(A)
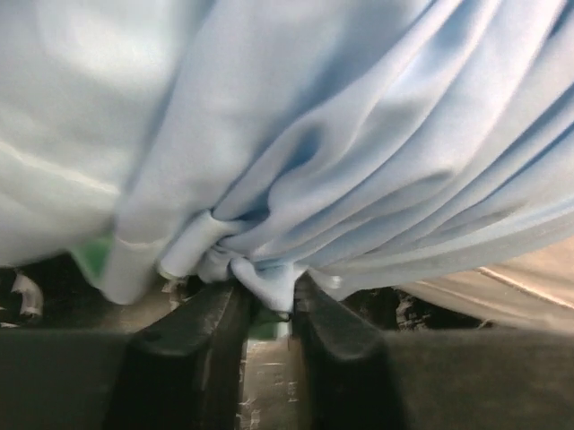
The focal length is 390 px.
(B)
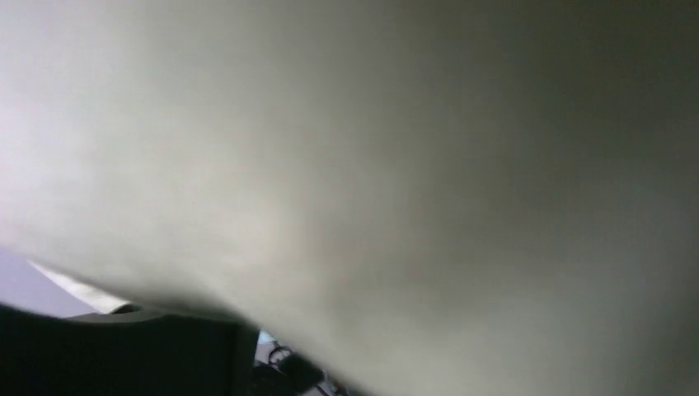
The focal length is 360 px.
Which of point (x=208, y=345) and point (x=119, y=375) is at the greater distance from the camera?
point (x=208, y=345)
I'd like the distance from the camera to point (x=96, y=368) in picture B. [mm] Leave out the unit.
42
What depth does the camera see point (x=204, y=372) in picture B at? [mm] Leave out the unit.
66
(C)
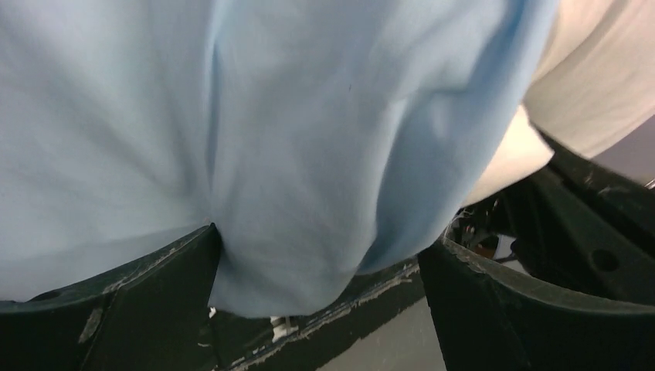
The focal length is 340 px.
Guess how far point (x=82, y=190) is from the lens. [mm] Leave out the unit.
138
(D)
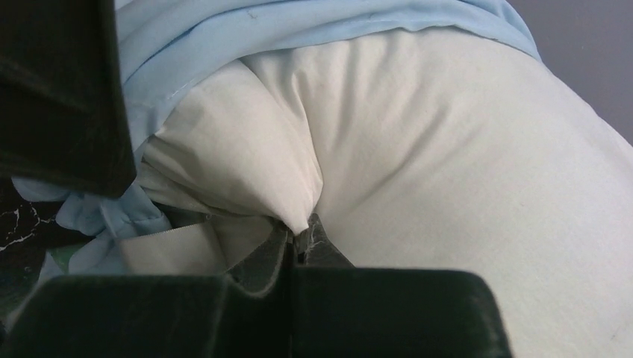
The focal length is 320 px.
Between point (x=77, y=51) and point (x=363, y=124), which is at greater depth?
point (x=363, y=124)
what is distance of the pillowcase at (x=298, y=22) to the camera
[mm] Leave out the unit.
163
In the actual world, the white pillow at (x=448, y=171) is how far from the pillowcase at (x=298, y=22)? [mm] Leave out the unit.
110
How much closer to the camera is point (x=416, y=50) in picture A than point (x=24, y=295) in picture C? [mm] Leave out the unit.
54
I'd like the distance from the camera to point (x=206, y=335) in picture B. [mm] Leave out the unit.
69
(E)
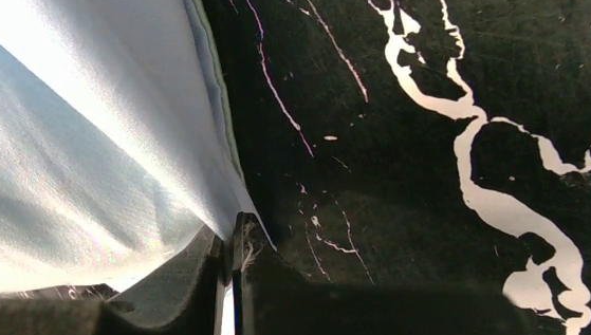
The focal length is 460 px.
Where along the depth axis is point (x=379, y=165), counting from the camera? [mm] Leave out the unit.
143
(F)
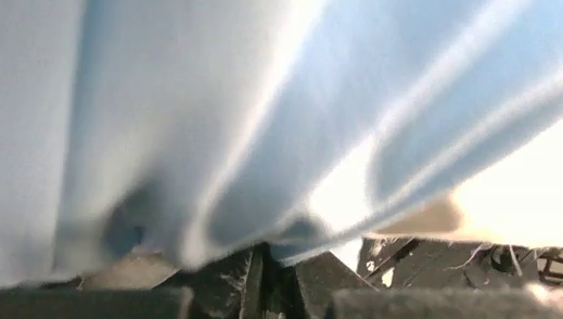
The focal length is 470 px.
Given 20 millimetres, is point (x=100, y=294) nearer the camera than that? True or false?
False
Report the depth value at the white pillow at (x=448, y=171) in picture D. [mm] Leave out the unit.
172
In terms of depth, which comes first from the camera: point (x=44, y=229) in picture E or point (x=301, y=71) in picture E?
point (x=301, y=71) in picture E
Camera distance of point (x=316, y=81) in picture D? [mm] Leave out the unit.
167
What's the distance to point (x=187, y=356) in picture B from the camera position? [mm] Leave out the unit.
60
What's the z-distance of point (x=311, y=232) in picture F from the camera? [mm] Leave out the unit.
107
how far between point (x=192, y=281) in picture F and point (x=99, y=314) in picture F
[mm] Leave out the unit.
53
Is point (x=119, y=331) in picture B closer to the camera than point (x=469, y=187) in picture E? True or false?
True
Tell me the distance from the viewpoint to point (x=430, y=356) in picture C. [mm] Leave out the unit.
491
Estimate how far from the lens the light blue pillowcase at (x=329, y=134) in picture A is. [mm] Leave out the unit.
91
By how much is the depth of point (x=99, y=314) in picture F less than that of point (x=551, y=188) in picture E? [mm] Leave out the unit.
86
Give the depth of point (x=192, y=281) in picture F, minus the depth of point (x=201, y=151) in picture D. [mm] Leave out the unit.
-48
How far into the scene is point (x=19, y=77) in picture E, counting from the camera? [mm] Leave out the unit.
145
